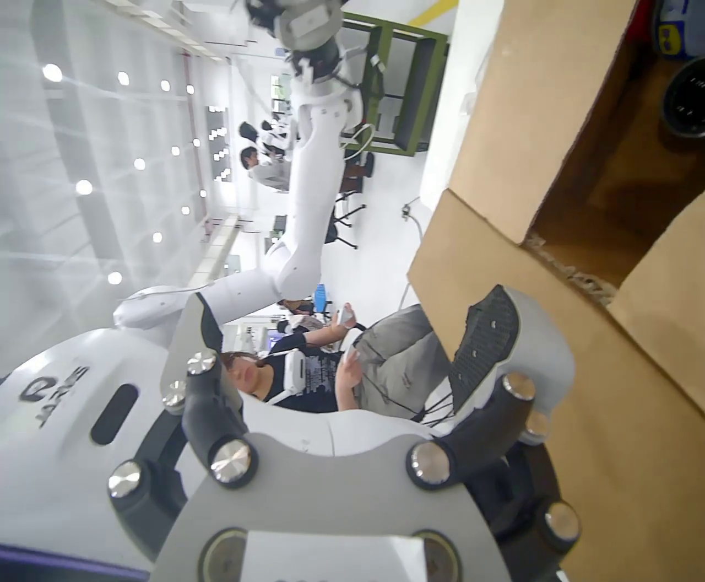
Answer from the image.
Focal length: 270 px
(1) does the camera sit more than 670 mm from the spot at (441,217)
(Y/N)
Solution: N
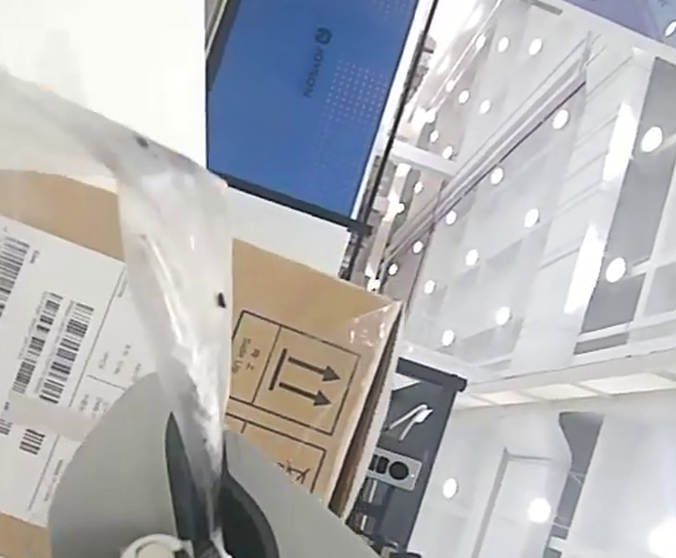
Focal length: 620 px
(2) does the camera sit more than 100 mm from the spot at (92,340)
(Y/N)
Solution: Y
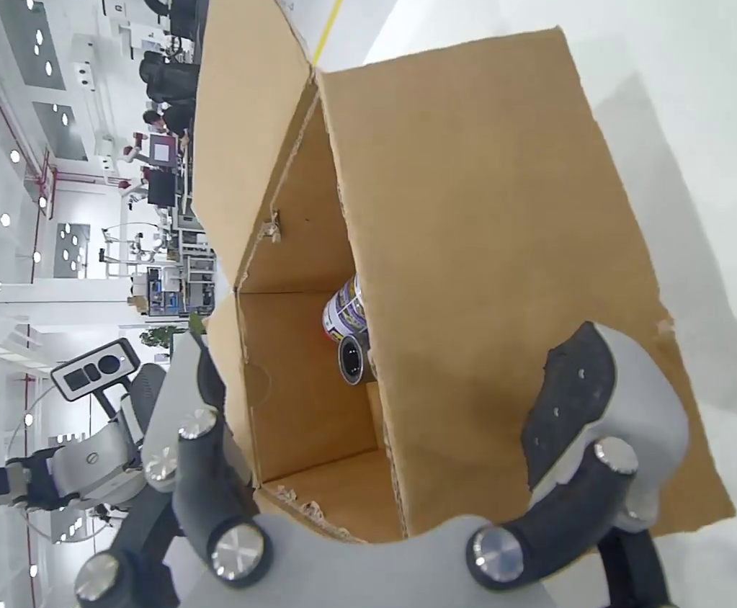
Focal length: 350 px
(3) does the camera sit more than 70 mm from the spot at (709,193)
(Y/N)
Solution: Y
